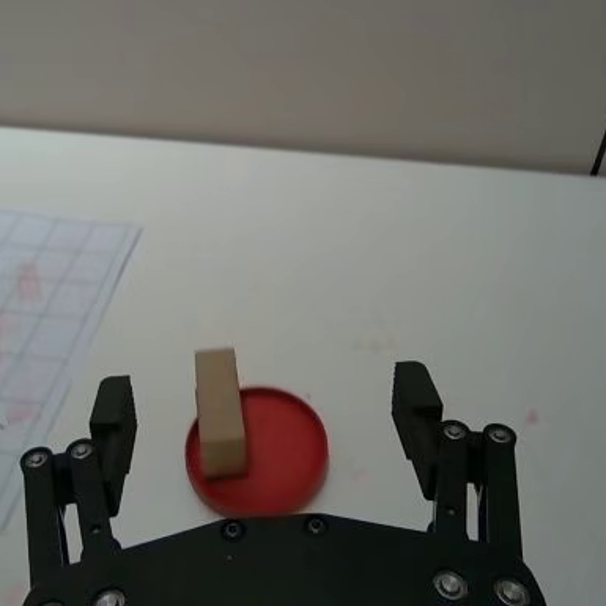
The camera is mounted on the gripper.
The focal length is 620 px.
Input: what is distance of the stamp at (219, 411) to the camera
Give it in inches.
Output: 10.2 in
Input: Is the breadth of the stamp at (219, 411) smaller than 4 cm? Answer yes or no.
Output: Yes
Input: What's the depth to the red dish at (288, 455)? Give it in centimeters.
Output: 27.6 cm
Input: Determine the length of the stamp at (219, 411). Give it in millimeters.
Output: 54 mm
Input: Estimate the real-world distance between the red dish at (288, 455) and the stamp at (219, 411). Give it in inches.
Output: 1.6 in
